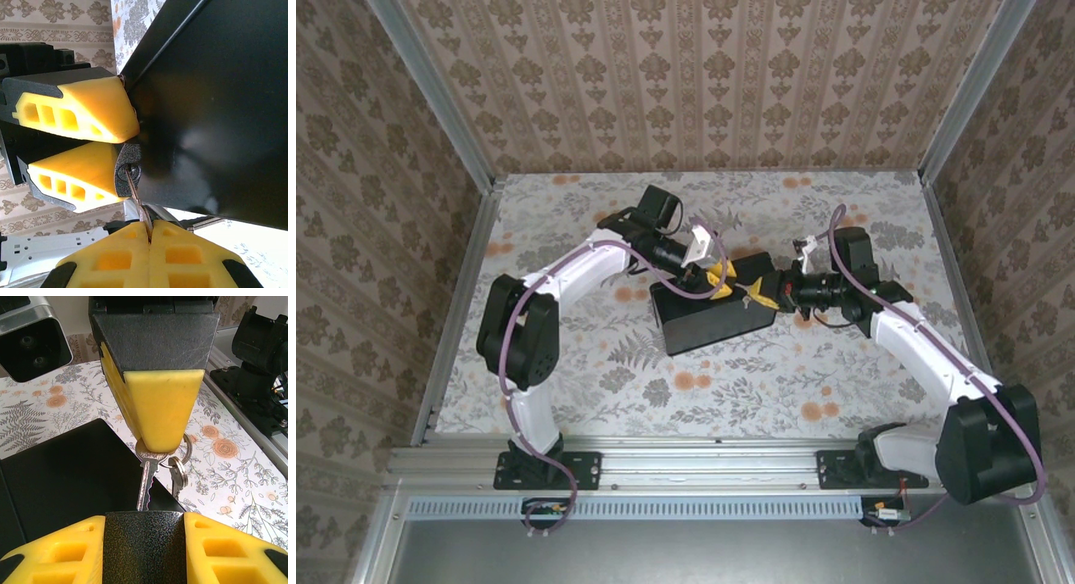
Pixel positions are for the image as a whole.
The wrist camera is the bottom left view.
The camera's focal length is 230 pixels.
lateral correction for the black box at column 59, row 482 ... left
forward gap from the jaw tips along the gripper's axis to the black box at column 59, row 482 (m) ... 0.04
